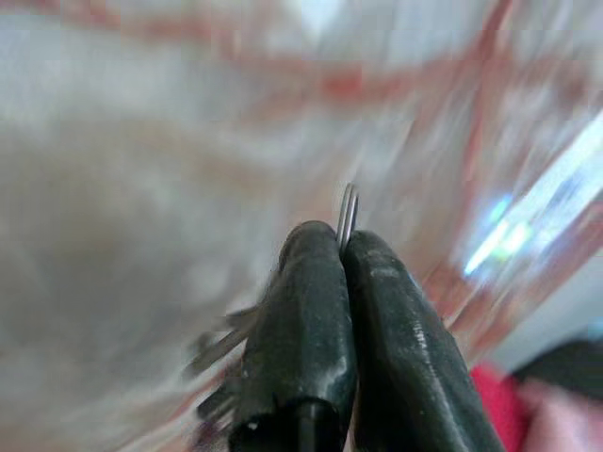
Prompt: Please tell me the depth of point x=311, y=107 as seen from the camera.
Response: ~14.7 cm

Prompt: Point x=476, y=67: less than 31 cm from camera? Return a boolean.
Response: true

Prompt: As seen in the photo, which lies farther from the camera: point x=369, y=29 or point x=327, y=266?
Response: point x=369, y=29

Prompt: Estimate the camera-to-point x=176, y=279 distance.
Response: ~15.8 cm

